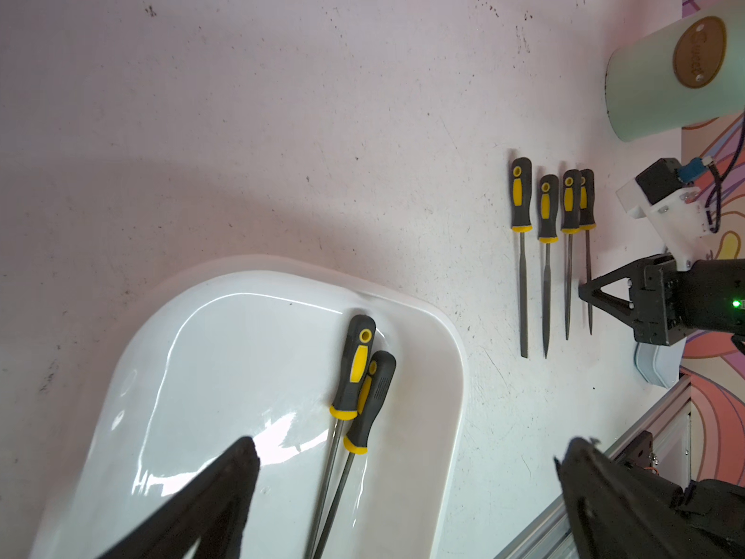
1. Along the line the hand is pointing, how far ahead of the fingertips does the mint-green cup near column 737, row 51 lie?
28.1 cm more.
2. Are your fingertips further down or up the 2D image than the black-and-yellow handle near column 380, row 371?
In the 2D image, the fingertips appear further down.
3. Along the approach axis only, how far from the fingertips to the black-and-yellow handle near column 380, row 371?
9.2 cm forward.
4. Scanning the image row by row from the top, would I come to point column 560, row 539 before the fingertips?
No.
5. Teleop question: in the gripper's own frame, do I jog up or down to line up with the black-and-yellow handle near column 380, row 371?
The gripper should go down.
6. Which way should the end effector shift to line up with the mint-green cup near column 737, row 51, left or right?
Right, I think.
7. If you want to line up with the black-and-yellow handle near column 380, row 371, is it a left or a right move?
Left, that's it.
